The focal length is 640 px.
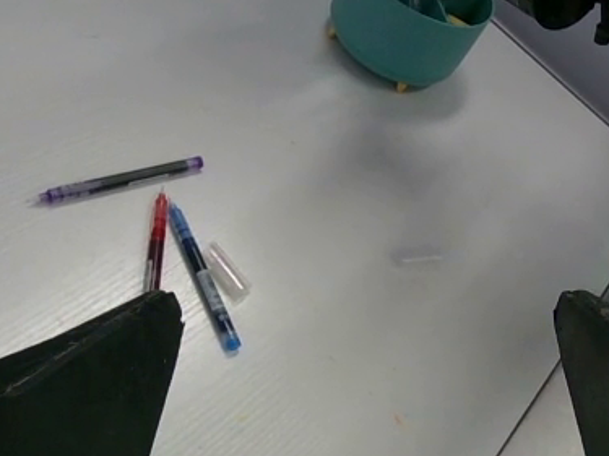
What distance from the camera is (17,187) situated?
43.8 cm

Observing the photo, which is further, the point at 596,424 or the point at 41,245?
the point at 41,245

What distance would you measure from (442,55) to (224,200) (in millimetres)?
262

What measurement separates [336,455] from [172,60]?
34.7 centimetres

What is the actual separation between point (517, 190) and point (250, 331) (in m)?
0.321

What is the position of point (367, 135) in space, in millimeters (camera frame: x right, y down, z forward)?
(59, -85, 580)

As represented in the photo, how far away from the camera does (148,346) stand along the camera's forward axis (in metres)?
0.138

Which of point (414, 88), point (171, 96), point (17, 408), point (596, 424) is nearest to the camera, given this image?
point (17, 408)

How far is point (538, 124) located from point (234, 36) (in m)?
0.342

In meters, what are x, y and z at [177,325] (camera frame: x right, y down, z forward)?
(-0.030, 0.023, 0.157)

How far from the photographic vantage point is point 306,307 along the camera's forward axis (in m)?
0.456

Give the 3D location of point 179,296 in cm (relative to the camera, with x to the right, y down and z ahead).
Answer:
(-8.0, 4.5, 43.0)

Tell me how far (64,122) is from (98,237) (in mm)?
99

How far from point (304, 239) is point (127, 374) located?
1.197 feet

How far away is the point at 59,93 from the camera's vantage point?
49.4 centimetres

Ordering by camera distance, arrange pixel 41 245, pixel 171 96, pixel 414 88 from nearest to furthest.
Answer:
pixel 41 245
pixel 171 96
pixel 414 88

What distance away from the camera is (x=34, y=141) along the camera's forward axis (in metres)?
0.462

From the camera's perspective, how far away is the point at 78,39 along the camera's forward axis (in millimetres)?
531

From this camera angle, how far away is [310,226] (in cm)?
49.9

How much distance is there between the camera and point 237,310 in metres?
0.437

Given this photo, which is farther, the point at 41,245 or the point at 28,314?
the point at 41,245

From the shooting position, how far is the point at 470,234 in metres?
0.553

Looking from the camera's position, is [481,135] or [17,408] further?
[481,135]
